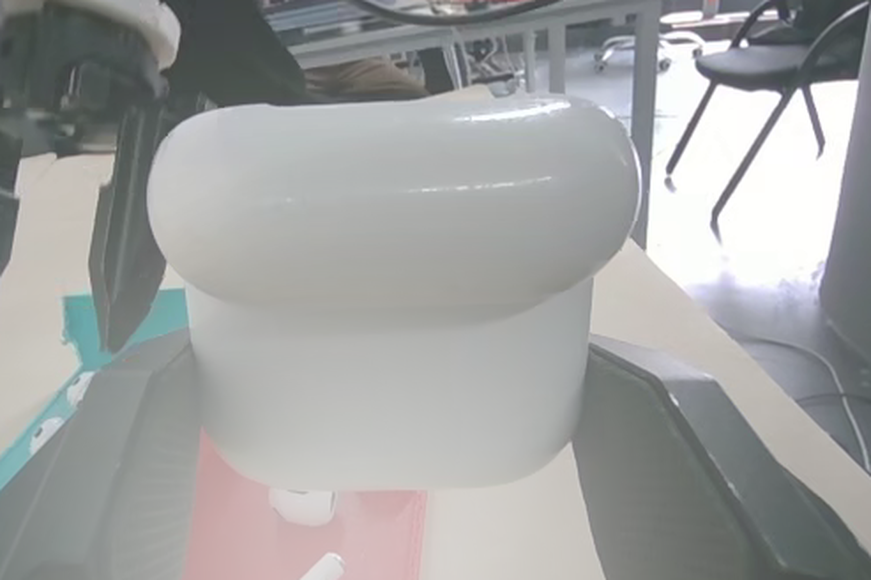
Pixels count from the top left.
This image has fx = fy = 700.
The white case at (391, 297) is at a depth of 3.0in.
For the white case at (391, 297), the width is 1.9in.
